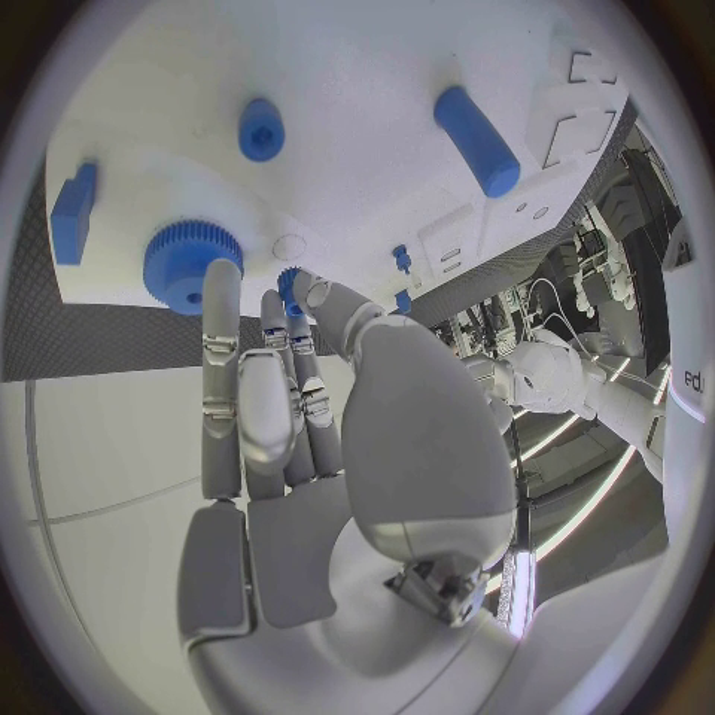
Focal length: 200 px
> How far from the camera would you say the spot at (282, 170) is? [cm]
7.1 cm.
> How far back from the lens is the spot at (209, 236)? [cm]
7.7 cm.
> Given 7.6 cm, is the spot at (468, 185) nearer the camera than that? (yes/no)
No.
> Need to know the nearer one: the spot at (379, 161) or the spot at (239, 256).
The spot at (379, 161).
